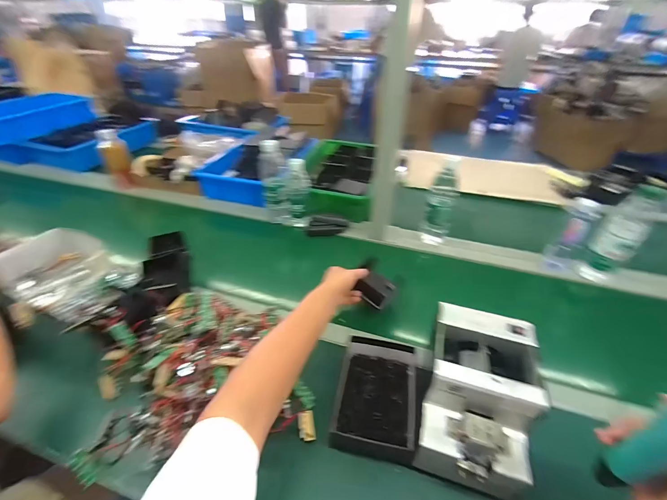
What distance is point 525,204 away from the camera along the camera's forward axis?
1016 mm

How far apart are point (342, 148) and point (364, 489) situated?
1.027 metres

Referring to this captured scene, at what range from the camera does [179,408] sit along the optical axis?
0.441m

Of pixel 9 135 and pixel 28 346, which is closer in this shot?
pixel 28 346

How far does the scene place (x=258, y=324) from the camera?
525 millimetres

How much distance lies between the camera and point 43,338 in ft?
1.962

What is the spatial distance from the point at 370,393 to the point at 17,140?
173.6 cm

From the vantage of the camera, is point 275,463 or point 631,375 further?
point 631,375

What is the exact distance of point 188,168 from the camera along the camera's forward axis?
1.017 metres

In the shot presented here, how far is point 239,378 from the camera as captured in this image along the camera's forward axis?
1.113 feet

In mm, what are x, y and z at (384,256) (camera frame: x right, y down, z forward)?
(150, 19, 915)

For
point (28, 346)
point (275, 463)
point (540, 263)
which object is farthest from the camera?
point (540, 263)

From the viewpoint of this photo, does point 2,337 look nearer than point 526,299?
Yes

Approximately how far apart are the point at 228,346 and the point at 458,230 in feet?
3.531

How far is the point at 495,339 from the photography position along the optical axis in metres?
0.424

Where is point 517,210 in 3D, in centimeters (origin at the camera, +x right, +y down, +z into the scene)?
(62.2, -13.3, 104.7)

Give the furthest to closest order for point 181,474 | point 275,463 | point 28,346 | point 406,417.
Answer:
point 28,346 > point 406,417 > point 275,463 > point 181,474

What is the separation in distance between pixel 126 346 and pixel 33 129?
4.585 feet

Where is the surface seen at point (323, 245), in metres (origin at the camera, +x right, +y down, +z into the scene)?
(-0.032, -0.015, 1.018)

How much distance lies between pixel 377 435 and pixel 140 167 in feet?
3.555

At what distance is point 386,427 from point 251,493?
236 mm

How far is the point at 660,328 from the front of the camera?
0.691m

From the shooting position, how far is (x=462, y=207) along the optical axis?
1222mm
